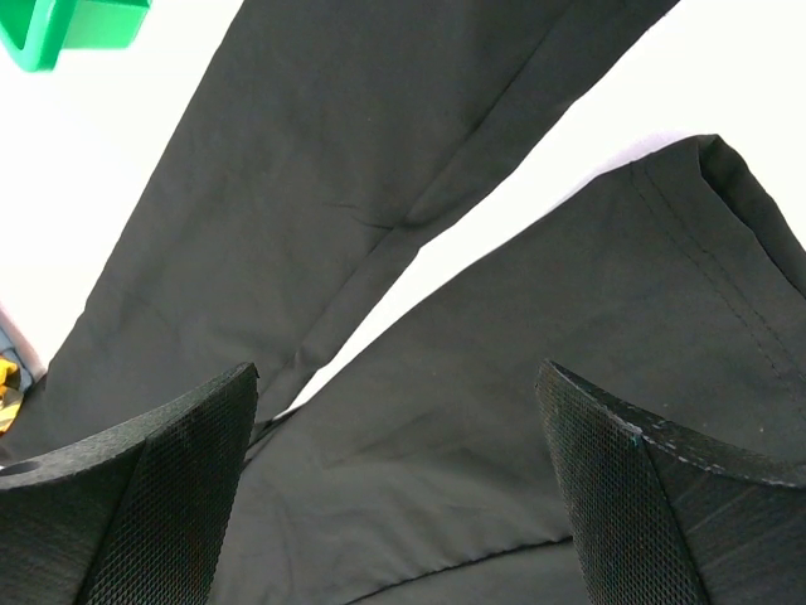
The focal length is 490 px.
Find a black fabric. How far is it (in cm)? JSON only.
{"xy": [409, 473], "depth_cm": 29.3}
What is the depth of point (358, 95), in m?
0.23
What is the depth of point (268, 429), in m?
0.36
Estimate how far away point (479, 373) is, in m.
0.24
